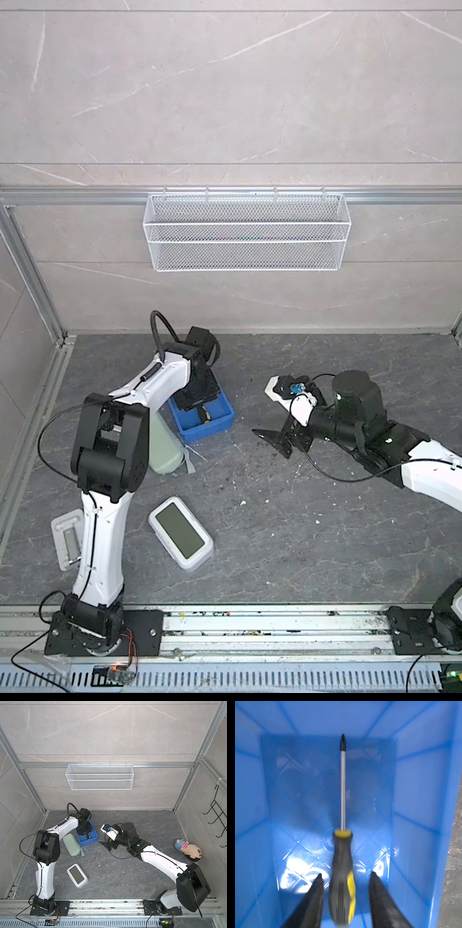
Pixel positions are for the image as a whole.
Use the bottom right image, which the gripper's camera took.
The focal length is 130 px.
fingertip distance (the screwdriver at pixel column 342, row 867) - 13 mm
